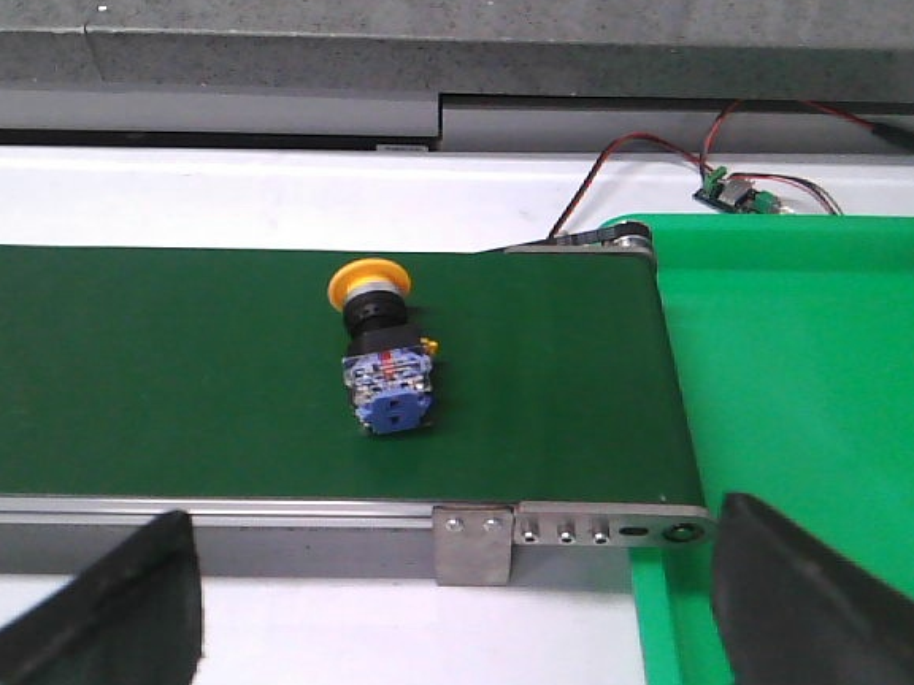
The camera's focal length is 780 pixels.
how far ahead along the gripper direction is the green tray seen at x=816, y=325 The green tray seen at x=816, y=325 is 34.0 cm ahead.
What's the horizontal offset of the green tray seen at x=816, y=325 from the tool tip in this view? It comes to 20.9 cm to the right.
